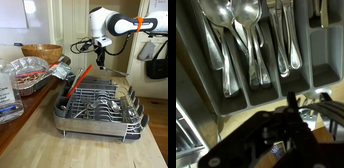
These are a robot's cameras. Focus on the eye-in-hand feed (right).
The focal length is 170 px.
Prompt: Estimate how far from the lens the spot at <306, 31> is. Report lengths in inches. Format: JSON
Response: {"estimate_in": 10.7}

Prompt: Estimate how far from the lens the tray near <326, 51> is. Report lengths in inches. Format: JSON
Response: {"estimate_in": 13.4}

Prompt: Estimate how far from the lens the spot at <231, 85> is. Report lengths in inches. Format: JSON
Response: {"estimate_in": 12.8}

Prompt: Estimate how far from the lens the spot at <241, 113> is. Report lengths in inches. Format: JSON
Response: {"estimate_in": 14.7}

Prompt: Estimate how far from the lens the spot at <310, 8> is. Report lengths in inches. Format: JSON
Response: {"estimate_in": 10.5}

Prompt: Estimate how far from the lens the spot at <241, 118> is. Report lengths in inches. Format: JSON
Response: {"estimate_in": 15.0}

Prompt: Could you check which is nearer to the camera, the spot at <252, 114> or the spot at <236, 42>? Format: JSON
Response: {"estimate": "spot at <236, 42>"}

